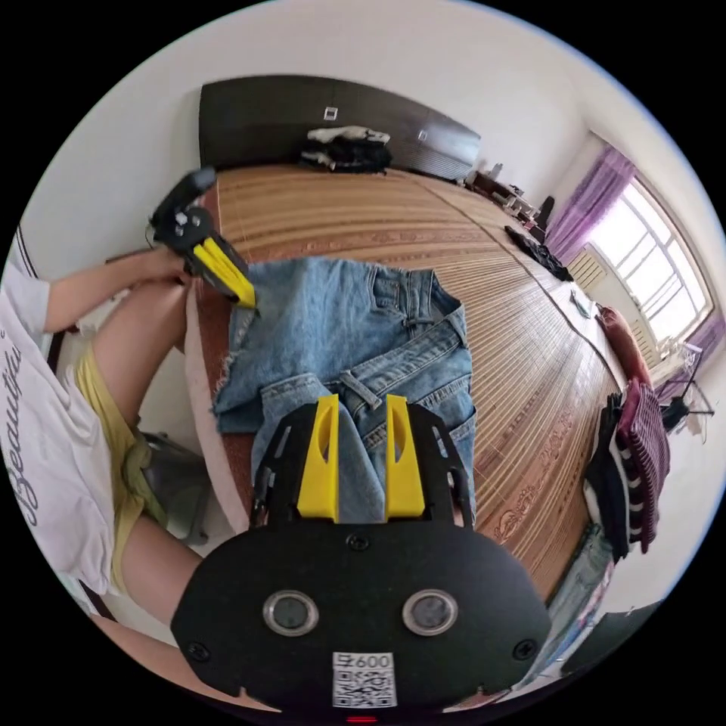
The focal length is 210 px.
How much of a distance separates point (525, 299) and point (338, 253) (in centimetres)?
65.2

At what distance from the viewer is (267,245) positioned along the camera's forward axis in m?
0.437

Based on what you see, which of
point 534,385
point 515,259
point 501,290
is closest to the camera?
point 534,385

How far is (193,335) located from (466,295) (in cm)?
63.5

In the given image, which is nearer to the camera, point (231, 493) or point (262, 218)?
point (231, 493)

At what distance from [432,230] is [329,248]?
0.441 metres

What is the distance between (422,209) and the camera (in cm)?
74.5

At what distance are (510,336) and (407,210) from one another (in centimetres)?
63.0

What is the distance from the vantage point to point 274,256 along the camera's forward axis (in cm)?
42.1

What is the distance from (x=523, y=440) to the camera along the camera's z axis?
1.104ft

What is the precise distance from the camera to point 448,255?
0.589 meters

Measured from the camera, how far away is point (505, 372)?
0.420 m

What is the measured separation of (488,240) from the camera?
75.5cm

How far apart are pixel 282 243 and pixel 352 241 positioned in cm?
18.3

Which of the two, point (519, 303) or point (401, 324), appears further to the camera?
point (519, 303)

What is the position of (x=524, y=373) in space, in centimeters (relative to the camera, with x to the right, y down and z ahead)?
(39.6, 0.0, 43.5)

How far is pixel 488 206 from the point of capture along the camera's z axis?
1.227m

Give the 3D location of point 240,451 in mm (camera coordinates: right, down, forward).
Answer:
(-168, 106, 252)

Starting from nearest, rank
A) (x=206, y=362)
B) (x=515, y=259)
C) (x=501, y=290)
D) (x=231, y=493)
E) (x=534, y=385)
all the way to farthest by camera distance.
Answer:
(x=231, y=493), (x=206, y=362), (x=534, y=385), (x=501, y=290), (x=515, y=259)

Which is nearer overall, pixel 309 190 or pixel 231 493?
pixel 231 493

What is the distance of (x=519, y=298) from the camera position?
588 millimetres

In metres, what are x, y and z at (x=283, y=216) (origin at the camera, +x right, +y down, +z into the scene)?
(-0.237, -0.468, 0.512)

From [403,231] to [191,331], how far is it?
2.159 ft
